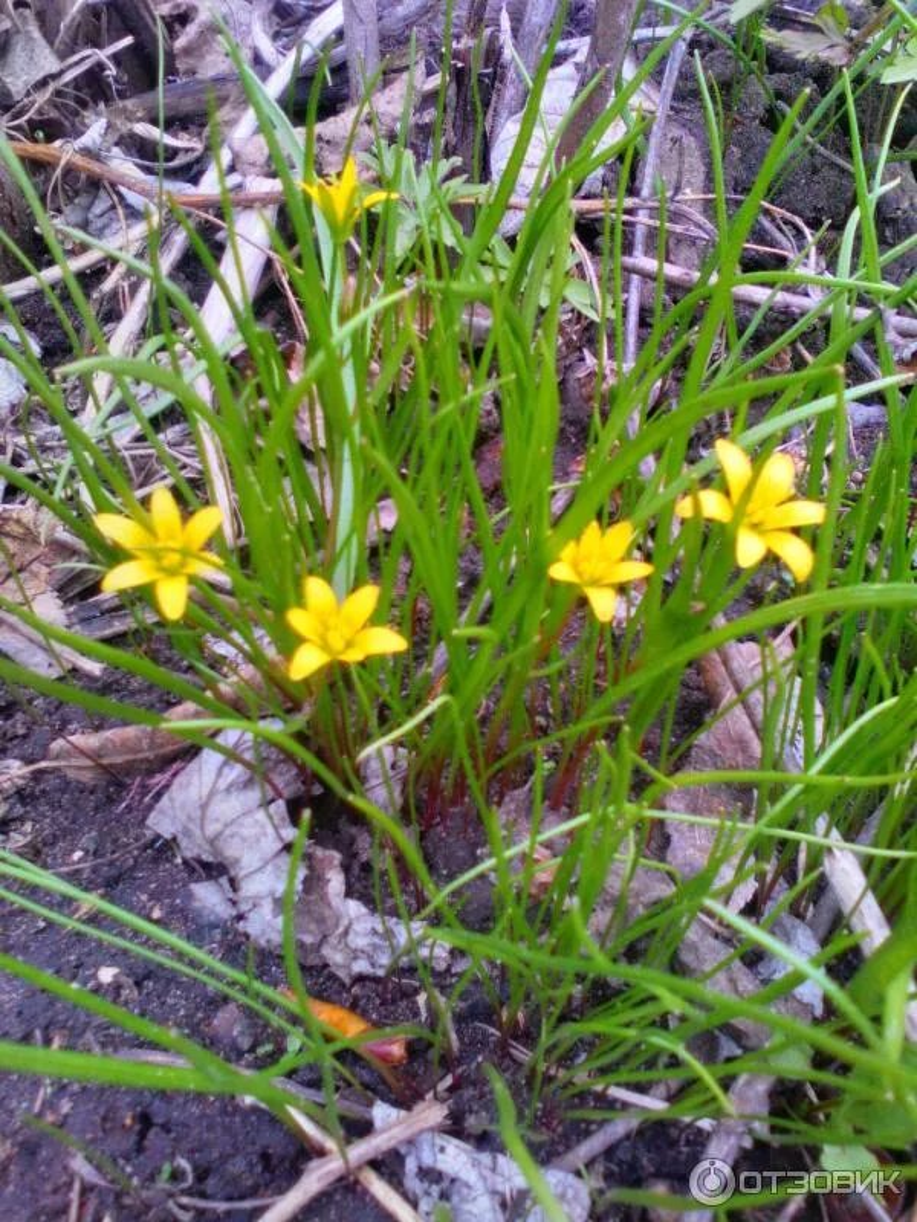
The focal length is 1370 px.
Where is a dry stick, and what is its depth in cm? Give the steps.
Location: (642, 232)
Edges: (642, 474), (679, 40)
Size in pixels = √((679 − 642)² + (474 − 40)²) = 436 px
Physical size ≈ 11.8 cm
Depth = focal length × physical size ÷ size in pixels = 1370 × 11.8 ÷ 436 = 37.1 cm
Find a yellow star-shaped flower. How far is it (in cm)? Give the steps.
Location: (758, 509)
Edges: (717, 457), (813, 561)
Size in pixels = √((813 − 717)² + (561 − 457)²) = 142 px
Physical size ≈ 2.4 cm
Depth = focal length × physical size ÷ size in pixels = 1370 × 2.4 ÷ 142 = 23.2 cm
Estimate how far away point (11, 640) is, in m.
0.311
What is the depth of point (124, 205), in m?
0.412
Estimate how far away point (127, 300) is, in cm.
37.9
